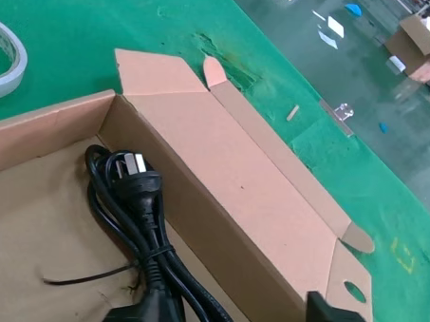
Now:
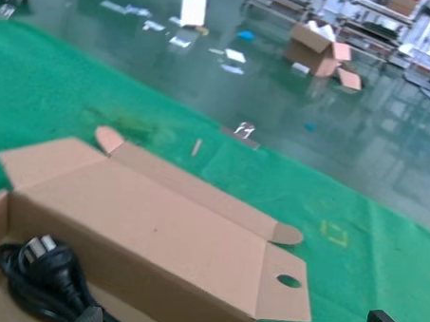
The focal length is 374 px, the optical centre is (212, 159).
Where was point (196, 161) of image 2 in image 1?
[288, 128]
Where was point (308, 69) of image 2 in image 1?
[403, 67]
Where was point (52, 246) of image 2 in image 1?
[144, 168]
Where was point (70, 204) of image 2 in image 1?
[170, 129]
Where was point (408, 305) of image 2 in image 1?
out of view
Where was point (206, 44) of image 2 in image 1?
[310, 4]
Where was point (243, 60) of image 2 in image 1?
[342, 34]
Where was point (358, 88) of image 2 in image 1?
out of view
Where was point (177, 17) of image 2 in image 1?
out of view
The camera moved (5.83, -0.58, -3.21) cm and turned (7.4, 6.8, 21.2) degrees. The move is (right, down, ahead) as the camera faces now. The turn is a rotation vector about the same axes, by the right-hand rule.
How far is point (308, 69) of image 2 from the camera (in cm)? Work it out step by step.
In image 1: (403, 67)
Lens distortion: small
Without the rotation = (403, 67) rotated by (-7.4, -6.8, -21.2) degrees = (312, 69)
Disparity in x = 312 − 308 = 4 px, too small to triangulate
Depth ≈ 413.2 cm
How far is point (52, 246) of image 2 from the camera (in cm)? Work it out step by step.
In image 1: (144, 168)
Lens distortion: small
Without the rotation = (144, 168) rotated by (-7.4, -6.8, -21.2) degrees = (114, 250)
Disparity in x = 114 − 52 = 62 px
Pixels from centre = 114 − 212 = -98 px
Depth = (focal length × move right − pixels from centre × move ahead) / disparity = (374 × 5.83 − (-98) × (-3.21)) / 62 = (2180.42 − 314.58) / 62 = 1865.84 / 62 = 30.1 cm
